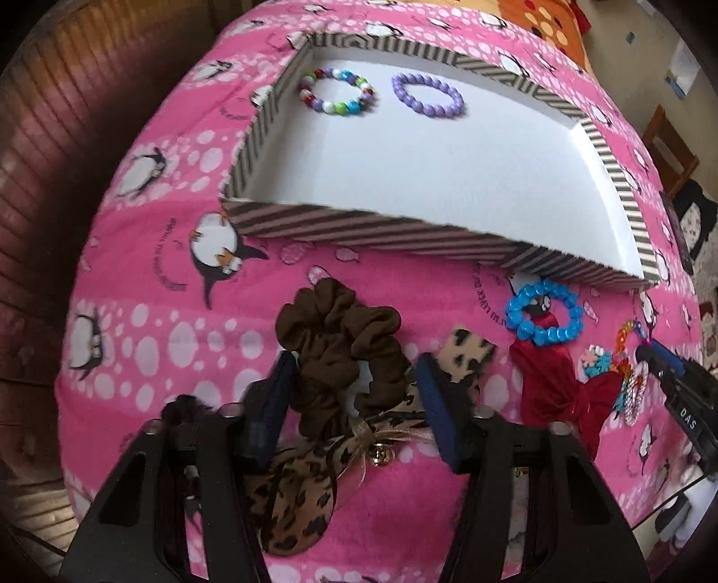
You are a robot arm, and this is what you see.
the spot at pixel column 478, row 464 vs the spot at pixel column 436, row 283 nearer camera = The spot at pixel column 478, row 464.
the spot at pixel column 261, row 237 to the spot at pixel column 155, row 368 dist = 0.095m.
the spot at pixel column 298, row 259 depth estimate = 0.145m.
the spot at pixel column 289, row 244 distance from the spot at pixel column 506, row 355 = 0.137m.
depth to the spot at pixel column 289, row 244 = 0.147m.
